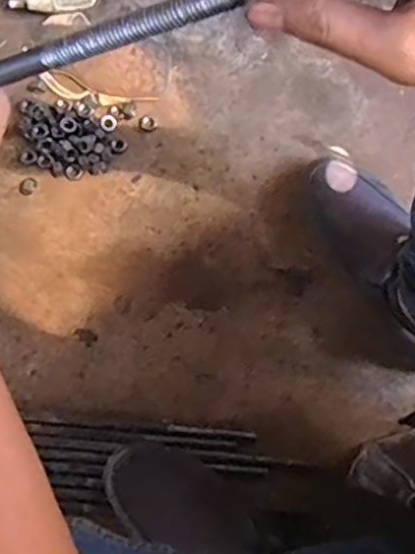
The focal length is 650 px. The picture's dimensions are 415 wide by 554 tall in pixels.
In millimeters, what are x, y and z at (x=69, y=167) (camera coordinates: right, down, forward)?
(-166, -132, 774)

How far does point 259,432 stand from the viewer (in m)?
0.74

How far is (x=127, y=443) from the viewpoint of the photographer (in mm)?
733

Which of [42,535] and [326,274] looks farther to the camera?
[326,274]

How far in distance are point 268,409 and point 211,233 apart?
209 millimetres

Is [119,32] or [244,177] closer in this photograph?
[119,32]

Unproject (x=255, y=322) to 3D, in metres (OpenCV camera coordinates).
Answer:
(0.055, 0.050, 0.757)

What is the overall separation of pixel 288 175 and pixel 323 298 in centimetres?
15.1

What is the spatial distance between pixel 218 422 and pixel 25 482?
1.554 ft

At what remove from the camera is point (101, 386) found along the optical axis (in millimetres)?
751

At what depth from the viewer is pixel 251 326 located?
2.485ft

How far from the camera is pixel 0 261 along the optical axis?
0.77 metres

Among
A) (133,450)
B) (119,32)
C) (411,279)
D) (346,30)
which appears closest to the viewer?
(346,30)

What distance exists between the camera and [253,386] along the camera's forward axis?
2.453ft

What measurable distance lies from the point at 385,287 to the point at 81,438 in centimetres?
36.4

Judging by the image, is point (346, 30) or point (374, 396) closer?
point (346, 30)

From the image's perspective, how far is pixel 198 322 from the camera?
0.76 metres

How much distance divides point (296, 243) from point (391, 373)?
0.18 meters

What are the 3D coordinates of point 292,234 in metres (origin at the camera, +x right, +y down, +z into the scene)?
(0.101, -0.051, 0.763)

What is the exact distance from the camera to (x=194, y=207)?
770mm

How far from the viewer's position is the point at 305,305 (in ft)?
2.48

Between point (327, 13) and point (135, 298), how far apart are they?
575mm

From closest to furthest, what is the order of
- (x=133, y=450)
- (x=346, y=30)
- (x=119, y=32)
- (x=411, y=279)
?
1. (x=346, y=30)
2. (x=119, y=32)
3. (x=411, y=279)
4. (x=133, y=450)
